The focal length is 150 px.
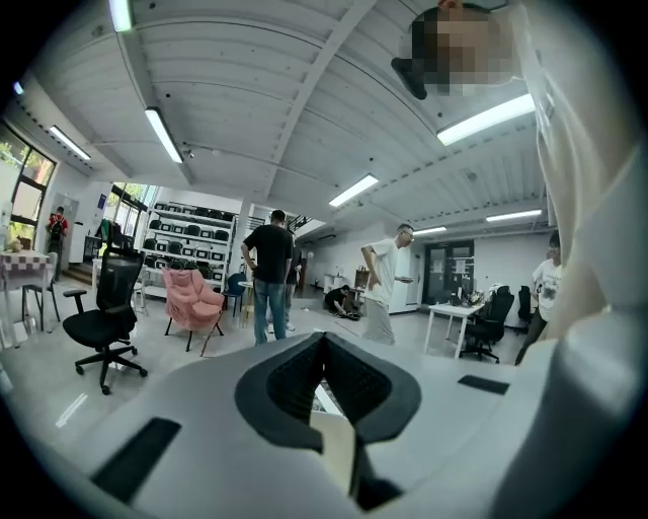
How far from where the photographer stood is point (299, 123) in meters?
1.57

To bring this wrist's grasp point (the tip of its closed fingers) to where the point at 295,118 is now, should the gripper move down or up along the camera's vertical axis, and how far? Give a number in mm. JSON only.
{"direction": "up", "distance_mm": 1638}

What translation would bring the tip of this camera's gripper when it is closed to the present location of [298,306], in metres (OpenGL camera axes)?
(-0.697, -1.286, -4.009)

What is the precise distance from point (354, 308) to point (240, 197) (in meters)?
4.38

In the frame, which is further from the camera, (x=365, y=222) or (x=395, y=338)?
(x=365, y=222)

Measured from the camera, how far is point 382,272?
5.236ft

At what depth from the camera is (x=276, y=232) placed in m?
1.73

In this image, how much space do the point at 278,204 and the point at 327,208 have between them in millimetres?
1354

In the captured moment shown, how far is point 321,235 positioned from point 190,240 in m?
4.47

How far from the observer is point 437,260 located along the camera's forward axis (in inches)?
197.36

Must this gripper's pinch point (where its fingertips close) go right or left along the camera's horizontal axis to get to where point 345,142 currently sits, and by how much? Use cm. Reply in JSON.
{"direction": "right", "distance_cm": 31.5}

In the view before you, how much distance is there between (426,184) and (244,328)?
415.6cm

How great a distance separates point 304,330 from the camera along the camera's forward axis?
2.61m

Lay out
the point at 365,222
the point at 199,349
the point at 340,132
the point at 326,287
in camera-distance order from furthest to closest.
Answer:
the point at 326,287
the point at 365,222
the point at 340,132
the point at 199,349

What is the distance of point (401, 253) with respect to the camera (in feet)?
15.26

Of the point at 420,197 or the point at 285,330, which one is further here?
the point at 420,197

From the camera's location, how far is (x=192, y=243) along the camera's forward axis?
2681 millimetres

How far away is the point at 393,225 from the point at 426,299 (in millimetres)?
3233

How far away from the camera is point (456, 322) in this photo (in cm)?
341.0

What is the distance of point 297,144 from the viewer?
1955 millimetres

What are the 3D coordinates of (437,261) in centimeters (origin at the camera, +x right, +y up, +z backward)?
(436.6, -9.1, -500.8)

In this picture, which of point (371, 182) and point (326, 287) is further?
point (326, 287)

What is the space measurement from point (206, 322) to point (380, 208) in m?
4.06

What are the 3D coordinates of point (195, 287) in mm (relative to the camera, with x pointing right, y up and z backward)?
(-1834, -416, -1818)

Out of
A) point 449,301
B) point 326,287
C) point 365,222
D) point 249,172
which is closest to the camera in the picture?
point 449,301

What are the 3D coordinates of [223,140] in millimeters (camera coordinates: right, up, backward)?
(-1566, 1862, -1788)

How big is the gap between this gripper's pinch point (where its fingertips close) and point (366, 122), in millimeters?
2238
